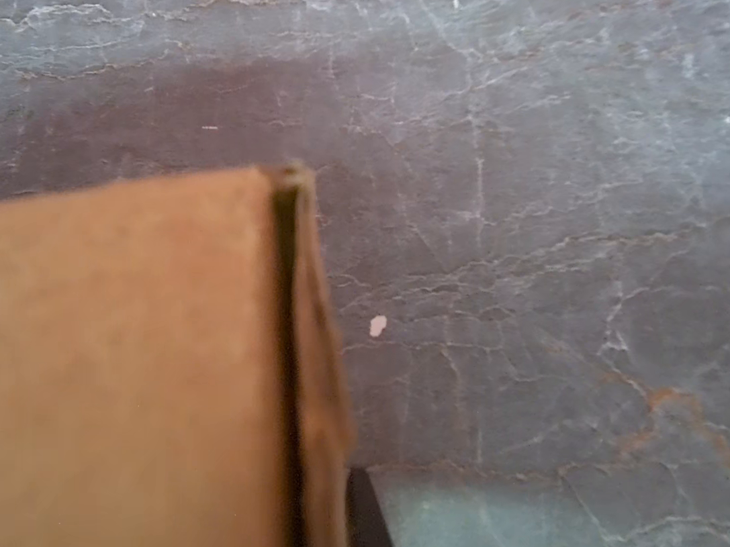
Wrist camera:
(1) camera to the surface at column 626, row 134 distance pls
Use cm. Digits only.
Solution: 17.6
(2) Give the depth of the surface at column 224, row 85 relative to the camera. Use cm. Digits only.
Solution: 17.8
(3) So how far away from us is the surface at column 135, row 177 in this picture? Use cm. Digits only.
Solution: 17.0
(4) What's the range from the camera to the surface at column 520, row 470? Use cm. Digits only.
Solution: 15.5
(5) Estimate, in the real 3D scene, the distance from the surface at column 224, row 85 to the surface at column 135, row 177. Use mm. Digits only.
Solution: 50
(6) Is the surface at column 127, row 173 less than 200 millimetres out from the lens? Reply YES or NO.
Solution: YES
